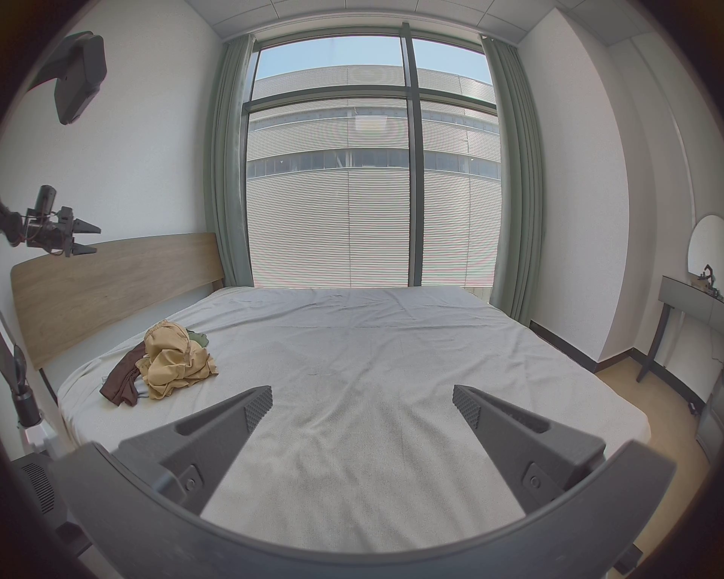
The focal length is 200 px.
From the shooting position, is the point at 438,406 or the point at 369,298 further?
the point at 369,298

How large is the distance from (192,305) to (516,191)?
2.589 meters

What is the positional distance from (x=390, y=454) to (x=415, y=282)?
1306 mm

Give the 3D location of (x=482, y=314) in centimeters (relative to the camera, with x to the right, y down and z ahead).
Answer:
(63.1, 12.7, 91.4)

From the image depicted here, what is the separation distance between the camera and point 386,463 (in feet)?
0.907

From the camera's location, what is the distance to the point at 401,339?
0.716 metres

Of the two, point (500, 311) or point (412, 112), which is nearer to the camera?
point (500, 311)

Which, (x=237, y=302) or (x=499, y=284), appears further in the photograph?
(x=499, y=284)

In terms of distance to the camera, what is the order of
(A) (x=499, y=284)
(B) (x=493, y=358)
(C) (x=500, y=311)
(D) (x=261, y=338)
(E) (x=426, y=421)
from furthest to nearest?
(A) (x=499, y=284)
(C) (x=500, y=311)
(D) (x=261, y=338)
(B) (x=493, y=358)
(E) (x=426, y=421)

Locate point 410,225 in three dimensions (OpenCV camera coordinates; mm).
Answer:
(386, -510, 1484)

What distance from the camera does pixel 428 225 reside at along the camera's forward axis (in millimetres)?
1413

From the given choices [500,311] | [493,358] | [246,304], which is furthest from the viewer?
[246,304]

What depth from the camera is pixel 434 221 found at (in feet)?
4.609

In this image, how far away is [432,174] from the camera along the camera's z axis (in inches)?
52.00

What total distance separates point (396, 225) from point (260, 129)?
150.5cm

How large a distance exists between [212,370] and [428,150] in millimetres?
1838

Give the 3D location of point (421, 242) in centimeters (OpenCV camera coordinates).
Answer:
(44.8, -35.5, 141.3)

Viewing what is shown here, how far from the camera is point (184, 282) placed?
1.043 m

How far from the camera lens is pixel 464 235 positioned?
1422 mm

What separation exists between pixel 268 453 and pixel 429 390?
0.394 meters

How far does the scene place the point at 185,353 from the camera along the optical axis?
44.7 centimetres

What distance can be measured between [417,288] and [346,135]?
4.447ft

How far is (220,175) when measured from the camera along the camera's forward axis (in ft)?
3.934
